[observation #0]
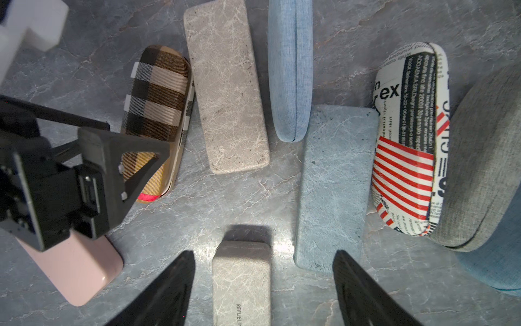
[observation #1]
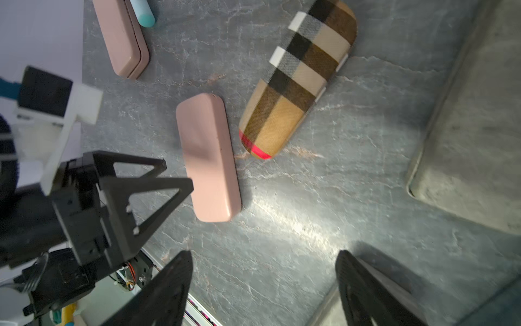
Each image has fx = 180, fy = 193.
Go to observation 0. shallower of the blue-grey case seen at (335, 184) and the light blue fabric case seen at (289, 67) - The light blue fabric case.
